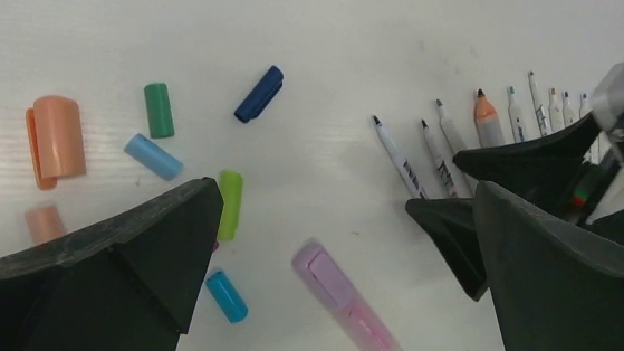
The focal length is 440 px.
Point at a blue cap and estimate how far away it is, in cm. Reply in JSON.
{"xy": [268, 87], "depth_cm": 28.4}
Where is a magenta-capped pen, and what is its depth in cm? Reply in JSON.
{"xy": [313, 263], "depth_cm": 28.2}
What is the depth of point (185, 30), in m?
0.267
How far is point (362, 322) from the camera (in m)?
0.301
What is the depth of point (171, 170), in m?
0.247
